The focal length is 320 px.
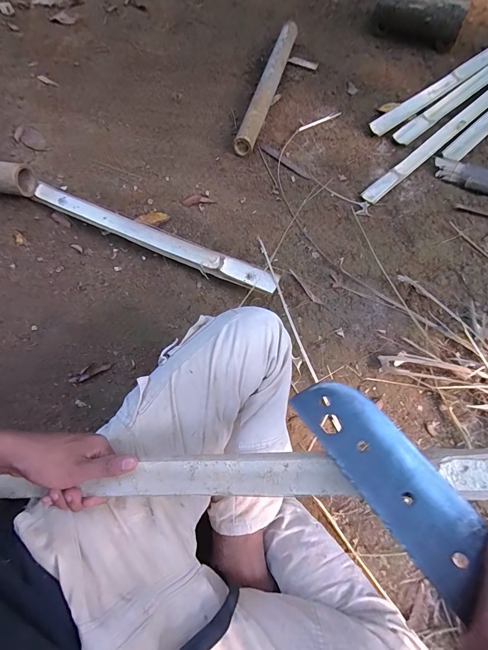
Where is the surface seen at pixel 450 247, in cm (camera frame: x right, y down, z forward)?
(52.9, -19.8, 82.9)

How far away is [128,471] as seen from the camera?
0.349 meters

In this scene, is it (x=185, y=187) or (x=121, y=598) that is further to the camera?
(x=185, y=187)

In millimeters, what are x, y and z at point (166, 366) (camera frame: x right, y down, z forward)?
(-110, 59, 460)

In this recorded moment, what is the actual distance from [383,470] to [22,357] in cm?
76.0

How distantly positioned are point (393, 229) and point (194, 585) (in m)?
0.861

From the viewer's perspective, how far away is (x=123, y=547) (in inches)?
14.46

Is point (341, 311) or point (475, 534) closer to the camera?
point (475, 534)

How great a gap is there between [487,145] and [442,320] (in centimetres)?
63.7

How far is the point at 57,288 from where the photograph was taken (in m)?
0.791

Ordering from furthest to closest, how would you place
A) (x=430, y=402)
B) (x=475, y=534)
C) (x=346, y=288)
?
(x=346, y=288), (x=430, y=402), (x=475, y=534)

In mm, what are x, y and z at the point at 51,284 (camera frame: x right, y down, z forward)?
(-474, -100, 797)

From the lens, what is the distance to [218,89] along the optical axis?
3.442 feet

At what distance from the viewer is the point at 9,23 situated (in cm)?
122.1

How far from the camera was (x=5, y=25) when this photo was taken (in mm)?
1242

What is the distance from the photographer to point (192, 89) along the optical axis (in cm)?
104.4

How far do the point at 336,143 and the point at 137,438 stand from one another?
3.218 ft

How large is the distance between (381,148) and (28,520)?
1.156 m

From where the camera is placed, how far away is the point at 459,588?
0.248 m

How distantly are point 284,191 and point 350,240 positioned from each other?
0.764ft

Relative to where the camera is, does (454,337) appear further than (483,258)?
No

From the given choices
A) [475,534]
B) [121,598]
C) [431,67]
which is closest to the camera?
[475,534]

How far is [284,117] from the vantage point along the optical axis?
1019mm
